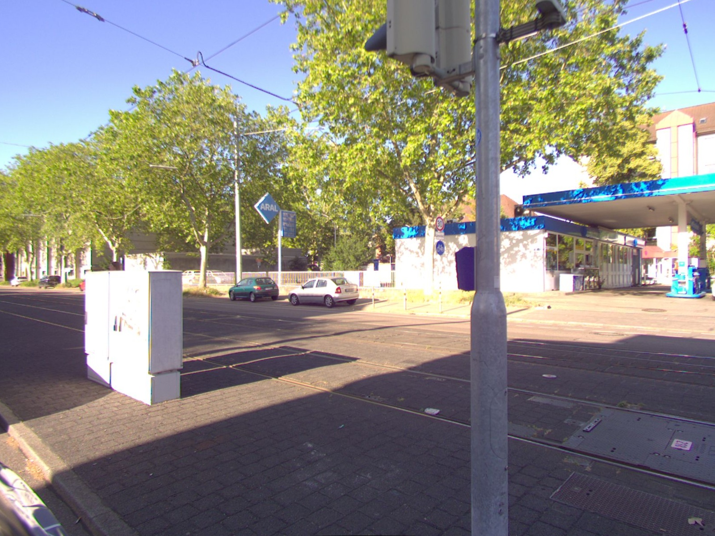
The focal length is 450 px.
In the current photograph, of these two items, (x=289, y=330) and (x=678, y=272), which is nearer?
(x=289, y=330)

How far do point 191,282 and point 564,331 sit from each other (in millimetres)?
34500

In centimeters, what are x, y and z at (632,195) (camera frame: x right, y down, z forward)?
(1229, -316, 1959)

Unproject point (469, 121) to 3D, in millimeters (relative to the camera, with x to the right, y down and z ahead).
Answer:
(466, -588, 1831)

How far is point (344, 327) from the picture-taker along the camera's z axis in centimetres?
1170

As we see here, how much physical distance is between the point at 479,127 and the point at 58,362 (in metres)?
7.88

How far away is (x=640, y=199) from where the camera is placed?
20544 mm

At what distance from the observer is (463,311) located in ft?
58.8

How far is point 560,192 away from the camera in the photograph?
21671mm

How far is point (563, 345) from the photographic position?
824 cm

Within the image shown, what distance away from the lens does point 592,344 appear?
27.5ft

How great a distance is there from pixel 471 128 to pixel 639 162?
5617 cm

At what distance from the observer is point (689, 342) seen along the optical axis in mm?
8662

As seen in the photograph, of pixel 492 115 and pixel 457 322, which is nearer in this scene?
pixel 492 115

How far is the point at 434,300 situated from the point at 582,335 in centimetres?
1072

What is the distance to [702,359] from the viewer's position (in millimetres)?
6702

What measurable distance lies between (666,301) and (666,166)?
39792 mm

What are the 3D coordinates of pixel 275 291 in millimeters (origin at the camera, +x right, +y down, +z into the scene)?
(-4724, 1364, 26022)

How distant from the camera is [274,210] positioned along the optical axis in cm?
3132

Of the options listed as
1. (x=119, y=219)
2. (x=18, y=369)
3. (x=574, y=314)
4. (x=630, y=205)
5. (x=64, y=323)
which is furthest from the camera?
(x=119, y=219)

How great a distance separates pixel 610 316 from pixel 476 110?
15.1m

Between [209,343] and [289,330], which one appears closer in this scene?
[209,343]

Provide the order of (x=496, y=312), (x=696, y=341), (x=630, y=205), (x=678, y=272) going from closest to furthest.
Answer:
(x=696, y=341)
(x=496, y=312)
(x=630, y=205)
(x=678, y=272)
